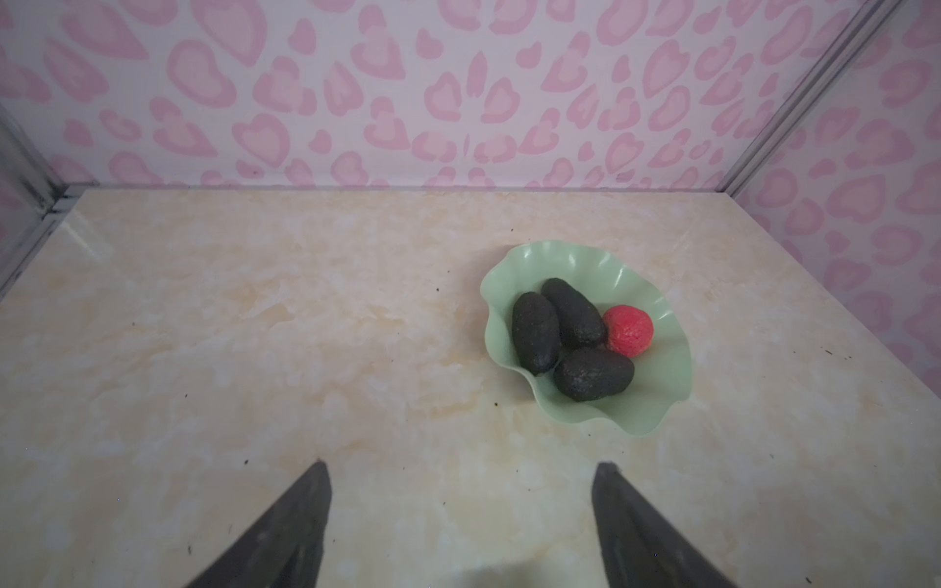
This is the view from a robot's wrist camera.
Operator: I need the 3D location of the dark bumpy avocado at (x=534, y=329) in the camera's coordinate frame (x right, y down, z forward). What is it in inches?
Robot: (3.1, 1.4, 13.8)
